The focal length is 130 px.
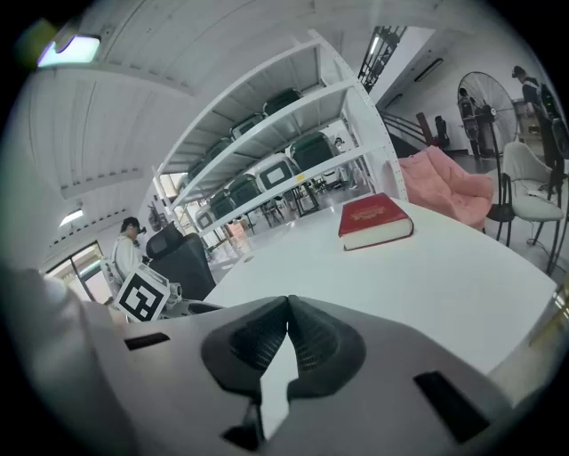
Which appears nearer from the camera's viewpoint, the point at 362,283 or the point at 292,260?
the point at 362,283

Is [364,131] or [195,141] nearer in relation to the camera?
[364,131]

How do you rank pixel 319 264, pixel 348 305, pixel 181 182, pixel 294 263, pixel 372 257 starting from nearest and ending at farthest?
1. pixel 348 305
2. pixel 372 257
3. pixel 319 264
4. pixel 294 263
5. pixel 181 182

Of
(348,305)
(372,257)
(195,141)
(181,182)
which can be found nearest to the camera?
(348,305)

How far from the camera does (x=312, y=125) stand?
43.09 inches

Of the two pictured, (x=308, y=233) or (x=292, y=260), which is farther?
(x=308, y=233)

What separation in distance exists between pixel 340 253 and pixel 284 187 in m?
0.67

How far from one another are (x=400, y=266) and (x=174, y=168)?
6.776 ft

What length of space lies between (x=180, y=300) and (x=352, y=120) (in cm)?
159.8

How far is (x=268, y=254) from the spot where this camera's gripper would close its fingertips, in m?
0.51

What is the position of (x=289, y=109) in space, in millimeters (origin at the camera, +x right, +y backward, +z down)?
(22, -688, -772)

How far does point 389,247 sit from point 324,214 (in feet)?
3.69

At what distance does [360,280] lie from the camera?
23.8cm

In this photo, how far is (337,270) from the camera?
300 millimetres

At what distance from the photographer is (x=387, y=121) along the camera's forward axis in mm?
3308

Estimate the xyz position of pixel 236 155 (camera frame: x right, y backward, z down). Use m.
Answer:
(-0.417, -1.024, -0.647)

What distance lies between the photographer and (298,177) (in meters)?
0.85

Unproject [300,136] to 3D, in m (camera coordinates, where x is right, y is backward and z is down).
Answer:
(0.149, -1.252, -1.001)

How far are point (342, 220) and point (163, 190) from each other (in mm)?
1872

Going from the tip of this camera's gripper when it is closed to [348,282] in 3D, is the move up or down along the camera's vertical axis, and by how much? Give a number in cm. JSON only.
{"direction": "down", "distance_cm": 5.0}

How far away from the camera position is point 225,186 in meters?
1.66

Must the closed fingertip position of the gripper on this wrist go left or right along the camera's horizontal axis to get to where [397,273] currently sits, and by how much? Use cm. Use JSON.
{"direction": "right", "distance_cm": 21.2}

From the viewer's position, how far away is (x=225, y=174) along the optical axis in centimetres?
132.7

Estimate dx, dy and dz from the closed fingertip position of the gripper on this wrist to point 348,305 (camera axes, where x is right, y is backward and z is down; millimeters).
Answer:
(113, -97, 73)

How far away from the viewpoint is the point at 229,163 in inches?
44.09

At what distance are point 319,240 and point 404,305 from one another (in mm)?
361

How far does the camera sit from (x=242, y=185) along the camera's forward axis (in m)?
1.13
